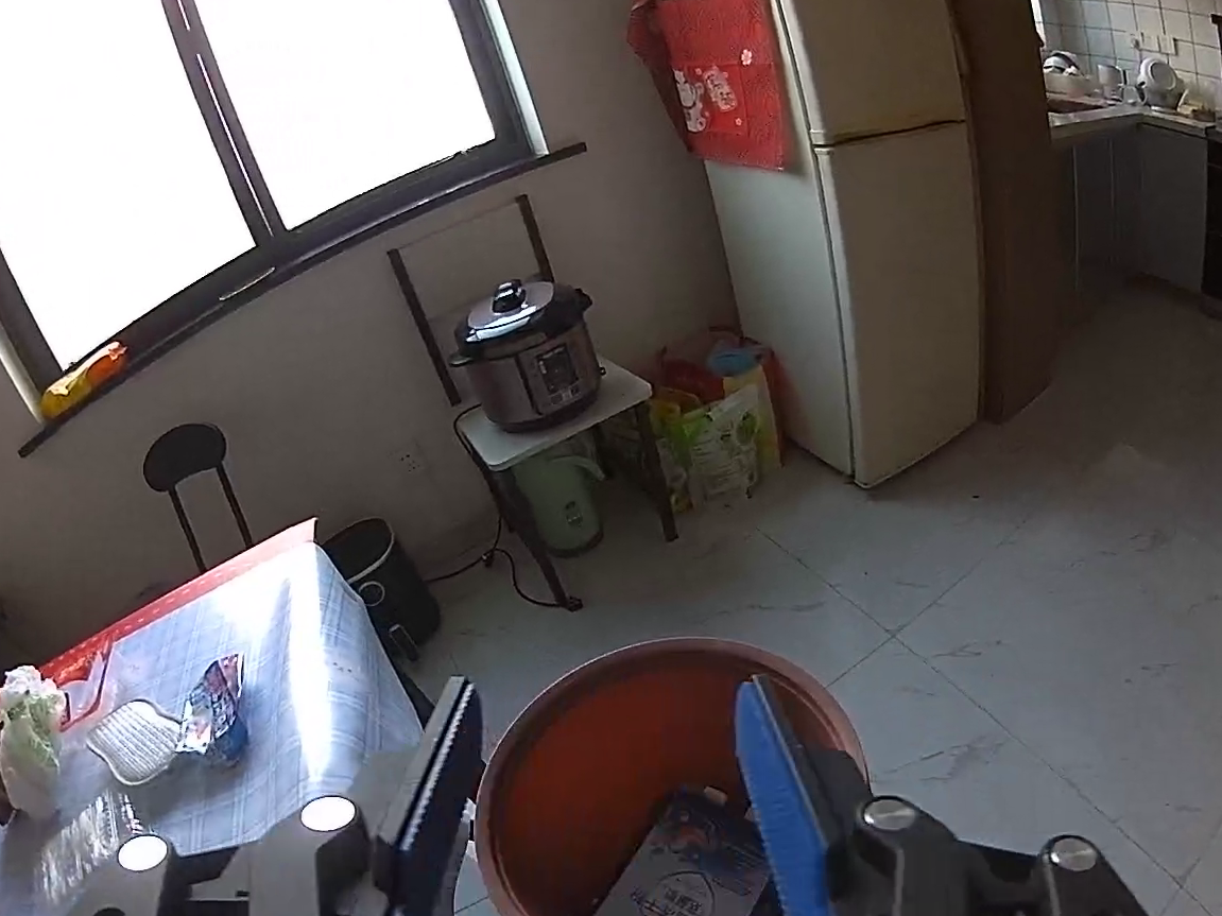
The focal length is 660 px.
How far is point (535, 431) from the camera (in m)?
1.357
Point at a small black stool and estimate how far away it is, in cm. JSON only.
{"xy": [186, 451], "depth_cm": 118.1}
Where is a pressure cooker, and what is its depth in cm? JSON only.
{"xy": [522, 345], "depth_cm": 122.2}
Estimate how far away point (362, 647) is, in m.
0.574
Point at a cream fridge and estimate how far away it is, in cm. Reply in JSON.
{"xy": [853, 249], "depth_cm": 117.2}
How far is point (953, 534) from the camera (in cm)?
137.7
